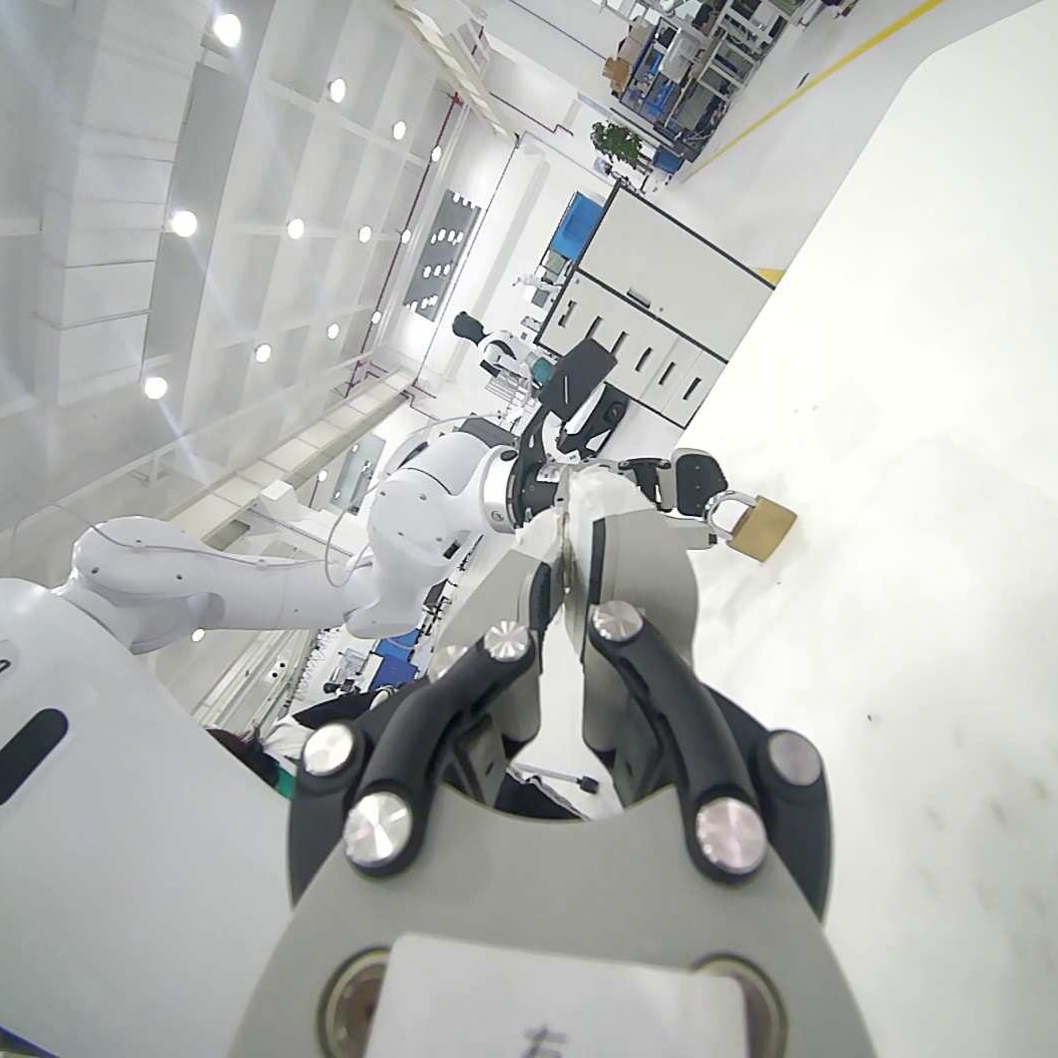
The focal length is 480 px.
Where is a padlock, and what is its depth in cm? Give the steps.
Location: (764, 526)
Edges: (733, 548), (759, 497)
Size in pixels = sqrt((759 - 733)**2 + (548 - 497)**2) = 57 px
Actual size ~ 4.3 cm
Distance = focal length * actual size / size in pixels = 480 * 4.3 / 57 = 36.2 cm
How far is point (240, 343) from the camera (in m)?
4.42
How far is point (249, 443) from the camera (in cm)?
522.9
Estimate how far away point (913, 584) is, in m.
0.24
